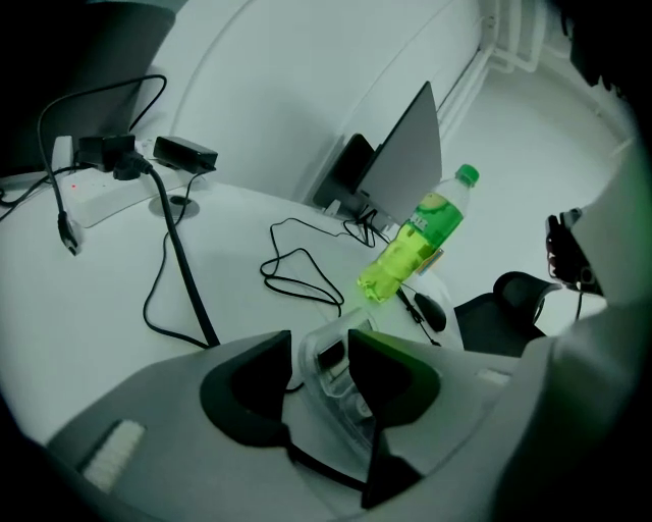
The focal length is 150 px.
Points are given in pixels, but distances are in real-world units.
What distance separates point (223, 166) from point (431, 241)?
44.6cm

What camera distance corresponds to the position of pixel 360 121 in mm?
438

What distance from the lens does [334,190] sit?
447 mm

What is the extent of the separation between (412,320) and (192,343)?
308 mm

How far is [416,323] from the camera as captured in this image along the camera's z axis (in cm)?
25.0

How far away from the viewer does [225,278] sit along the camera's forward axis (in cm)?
12.5

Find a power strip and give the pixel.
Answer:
(111, 194)

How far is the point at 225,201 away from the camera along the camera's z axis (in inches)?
8.79

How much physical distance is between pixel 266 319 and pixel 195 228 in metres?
0.133

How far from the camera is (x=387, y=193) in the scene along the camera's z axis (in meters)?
0.451

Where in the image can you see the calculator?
(329,366)

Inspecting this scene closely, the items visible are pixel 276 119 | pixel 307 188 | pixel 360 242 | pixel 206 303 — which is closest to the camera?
pixel 206 303

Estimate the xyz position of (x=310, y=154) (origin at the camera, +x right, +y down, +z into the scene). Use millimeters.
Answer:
(-46, -330, 428)

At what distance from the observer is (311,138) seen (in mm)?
388

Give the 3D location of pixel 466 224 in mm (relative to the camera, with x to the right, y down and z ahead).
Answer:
(964, -237, 820)

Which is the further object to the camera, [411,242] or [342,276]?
[342,276]

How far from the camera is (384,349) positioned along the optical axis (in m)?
0.063

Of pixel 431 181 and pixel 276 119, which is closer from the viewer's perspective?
pixel 276 119
